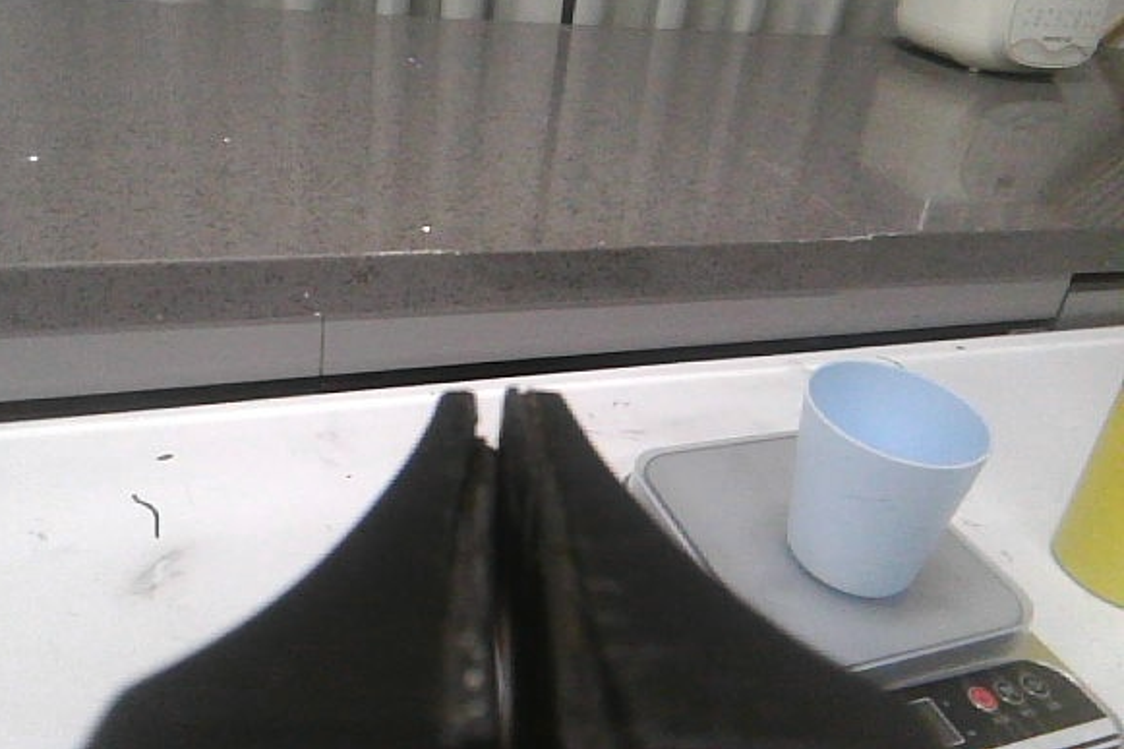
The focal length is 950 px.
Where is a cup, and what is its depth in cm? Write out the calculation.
Pixel: (850, 508)
Endpoints: (819, 577), (919, 376)
Span in the image = √((919 - 819)² + (577 - 376)²) = 225 px
Real span ≈ 10.1 cm
Distance from the camera = focal length × real span / span in the image = 950 × 10.1 / 225 = 42.6 cm
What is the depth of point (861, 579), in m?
0.413
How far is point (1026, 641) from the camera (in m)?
0.431
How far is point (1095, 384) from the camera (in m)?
0.699
